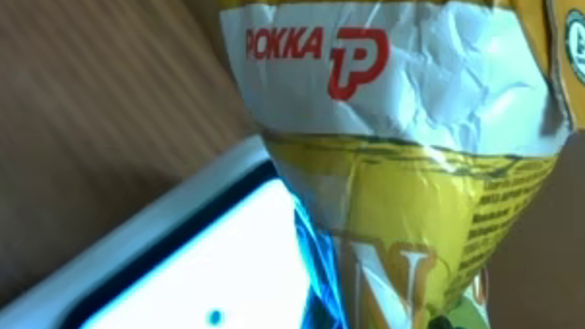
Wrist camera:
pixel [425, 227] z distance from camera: 8.1 centimetres
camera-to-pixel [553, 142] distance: 8.6 centimetres
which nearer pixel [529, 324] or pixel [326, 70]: Pixel [326, 70]
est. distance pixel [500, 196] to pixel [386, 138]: 1.9 centimetres
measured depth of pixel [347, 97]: 8.4 centimetres
